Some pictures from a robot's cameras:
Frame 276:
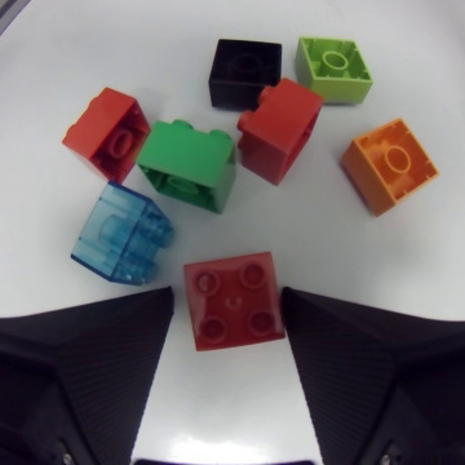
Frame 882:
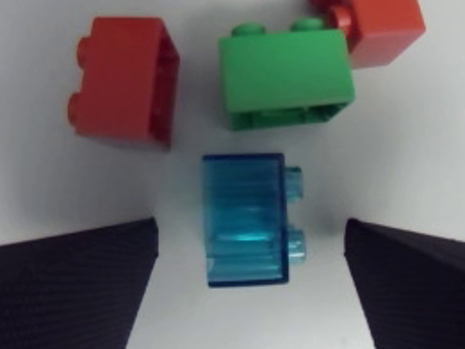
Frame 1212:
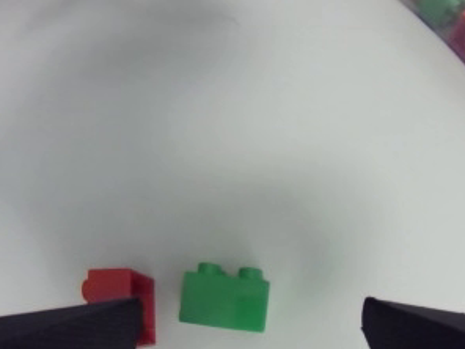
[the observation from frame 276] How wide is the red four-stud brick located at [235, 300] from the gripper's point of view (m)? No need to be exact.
The physical width of the red four-stud brick located at [235, 300] comes out to 0.03 metres.

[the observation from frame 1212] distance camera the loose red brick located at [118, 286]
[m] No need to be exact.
The distance between the lens and the loose red brick located at [118, 286] is 0.13 metres.

